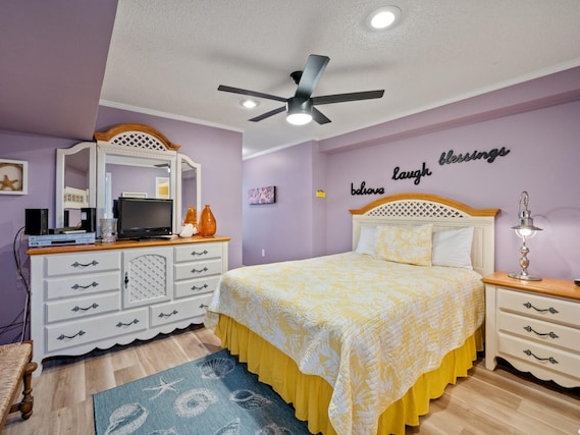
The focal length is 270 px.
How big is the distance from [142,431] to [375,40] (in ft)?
9.28

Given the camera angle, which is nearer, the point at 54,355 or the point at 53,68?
the point at 53,68

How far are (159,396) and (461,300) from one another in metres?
2.31

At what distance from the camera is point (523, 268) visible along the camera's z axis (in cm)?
237

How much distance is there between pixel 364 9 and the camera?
1.54 meters

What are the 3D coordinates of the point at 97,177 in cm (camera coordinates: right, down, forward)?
(-200, -41, 268)

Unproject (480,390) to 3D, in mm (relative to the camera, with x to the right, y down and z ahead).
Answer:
(1354, 1237, 1976)

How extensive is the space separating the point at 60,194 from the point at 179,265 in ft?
4.33

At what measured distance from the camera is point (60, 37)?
1119 millimetres

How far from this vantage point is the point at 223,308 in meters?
2.27

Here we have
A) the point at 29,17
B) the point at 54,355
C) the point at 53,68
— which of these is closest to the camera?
the point at 29,17

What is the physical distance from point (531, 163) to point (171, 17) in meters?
3.14

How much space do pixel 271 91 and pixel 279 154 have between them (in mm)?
2294

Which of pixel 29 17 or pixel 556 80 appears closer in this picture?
pixel 29 17

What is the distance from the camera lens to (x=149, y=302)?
2.52 meters

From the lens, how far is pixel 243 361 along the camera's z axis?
7.11ft

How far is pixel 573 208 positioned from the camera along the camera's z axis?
234 cm

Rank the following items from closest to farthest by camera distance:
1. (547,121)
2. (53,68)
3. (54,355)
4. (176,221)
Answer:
(53,68), (54,355), (547,121), (176,221)

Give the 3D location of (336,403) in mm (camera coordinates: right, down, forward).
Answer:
(205, 831, 1203)

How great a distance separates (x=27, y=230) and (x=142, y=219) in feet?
2.89

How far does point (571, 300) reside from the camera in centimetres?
194

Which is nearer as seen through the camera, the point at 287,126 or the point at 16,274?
the point at 16,274

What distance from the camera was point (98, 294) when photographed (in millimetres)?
2247
